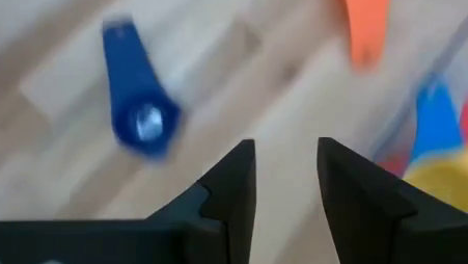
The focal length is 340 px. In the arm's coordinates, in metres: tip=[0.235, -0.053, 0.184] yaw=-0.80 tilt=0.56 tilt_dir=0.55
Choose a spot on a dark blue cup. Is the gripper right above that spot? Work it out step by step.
Dark blue cup: pixel (139, 100)
Spot straight below the gripper: (238, 159)
Error right in the picture: about -0.085 m
Error up in the picture: about 0.049 m
Picture right, in the arm's axes = (cos(yaw), sin(yaw)) = (cos(-0.80), sin(-0.80)) = (0.697, -0.717)
Picture up, in the arm's axes = (-sin(yaw), cos(yaw)) = (0.717, 0.697)
Move = error right * picture right + error up * picture up = -0.085 * (0.697, -0.717) + 0.049 * (0.717, 0.697) = (-0.024, 0.095) m
Target = tip + move = (0.235, -0.053) + (-0.024, 0.095) = (0.211, 0.042) m
Distance to move = sqrt((-0.024)^2 + 0.095^2) = 0.098 m
Lined up (within 0.02 m)? 0.098 >= 0.02, so no
